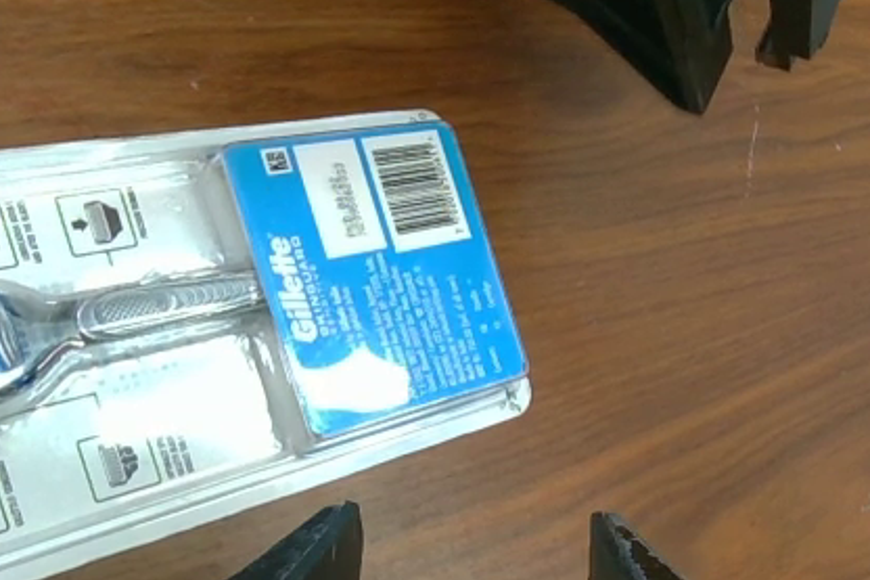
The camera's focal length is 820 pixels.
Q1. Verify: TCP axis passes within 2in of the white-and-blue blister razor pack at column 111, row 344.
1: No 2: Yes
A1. 1: No

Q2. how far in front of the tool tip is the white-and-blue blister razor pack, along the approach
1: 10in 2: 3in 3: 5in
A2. 2: 3in

